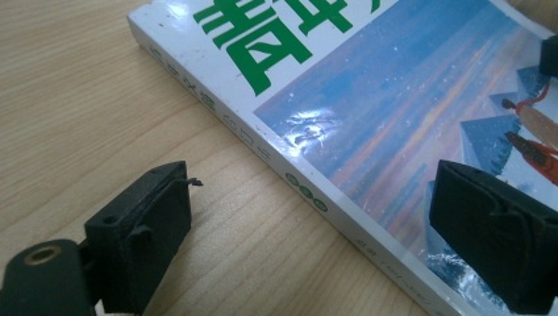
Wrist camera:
Camera distance of pixel 378,182?
Answer:
10.8cm
Does pixel 405,267 lie farther from the camera than pixel 524,210?
Answer:
yes
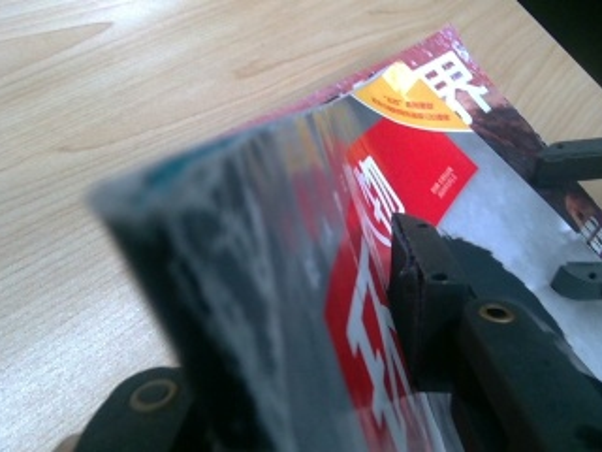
Camera distance of pixel 70,59?
Answer:
19.1cm
Does pixel 486,87 lie farther from the camera than pixel 542,32?
Answer:
no
